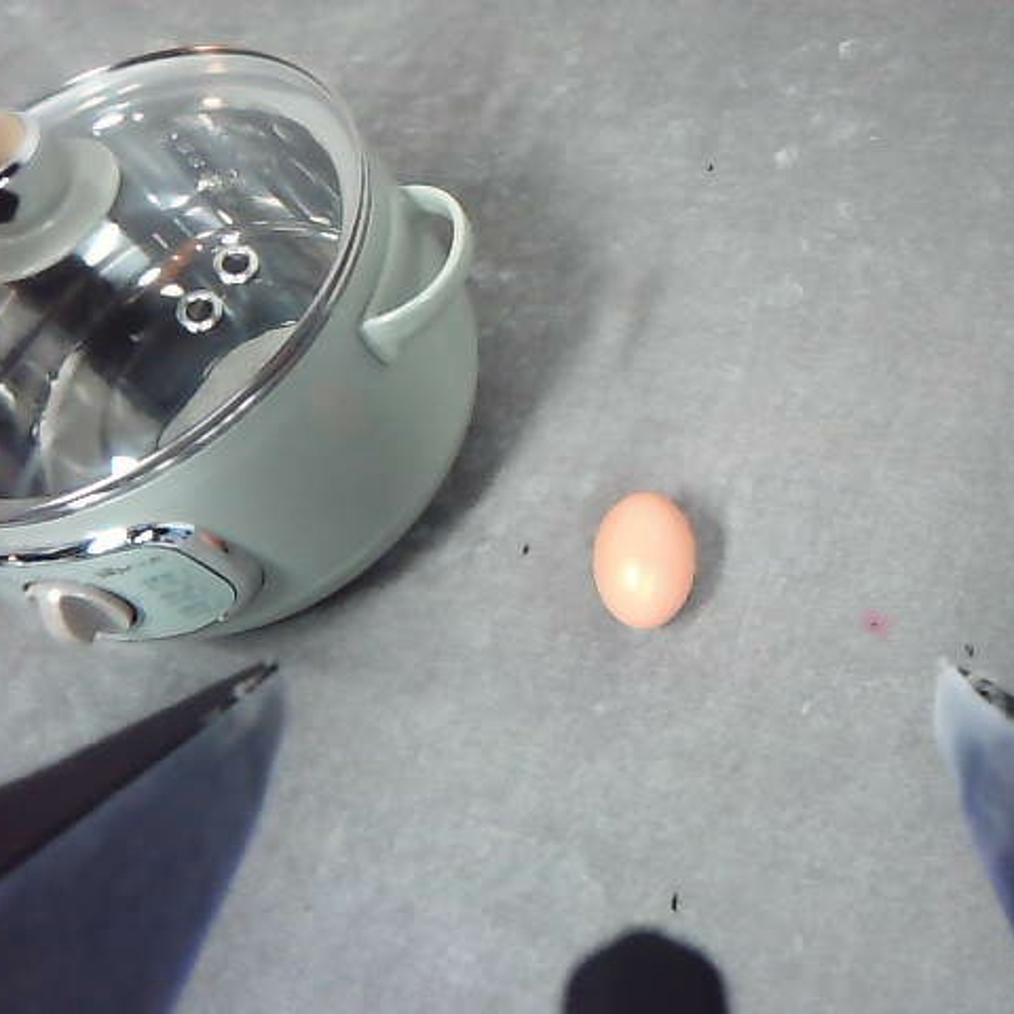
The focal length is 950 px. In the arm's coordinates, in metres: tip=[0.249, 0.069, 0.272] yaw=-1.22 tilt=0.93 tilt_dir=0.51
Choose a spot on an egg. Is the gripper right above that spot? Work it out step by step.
Egg: pixel (645, 560)
Going straight down, the gripper lands at: (776, 955)
Error right in the image ≈ -0.040 m
Error up in the image ≈ 0.138 m
Image right, in the arm's axes = (cos(yaw), sin(yaw)) = (cos(-1.22), sin(-1.22)) = (0.344, -0.939)
Image up, in the arm's axes = (-sin(yaw), cos(yaw)) = (0.939, 0.344)
Move = error right × image right + error up × image up = -0.040 × (0.344, -0.939) + 0.138 × (0.939, 0.344) = (0.116, 0.085) m
Goal = tip + move = (0.249, 0.069) + (0.116, 0.085) = (0.365, 0.154) m
Distance to move = √(0.116² + 0.085²) = 0.144 m
Lined up (within 0.02 m)? 0.144 ≥ 0.02, so no
